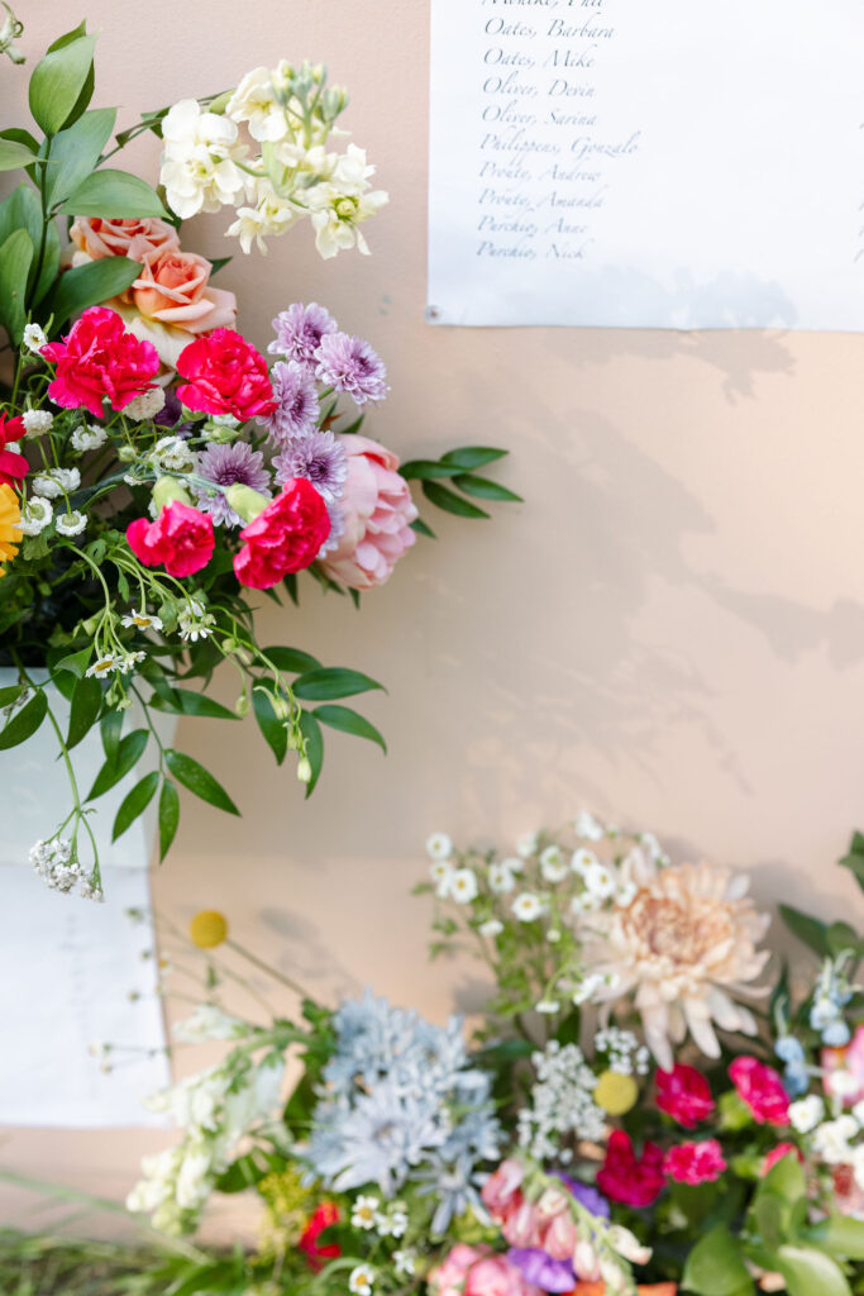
Q1. Along its longest axis, how long is the purple chrysanthemum located at (291, 403) (millimeters)?
A1. 42 mm.

Q2. Width across the white stock flower located at (200, 160), please. Measure in millimeters.
A2. 50 mm.

Q3. Please report the distance between the lens and the purple chrysanthemum located at (291, 403). Measure in millimeters.
A3. 569 mm.

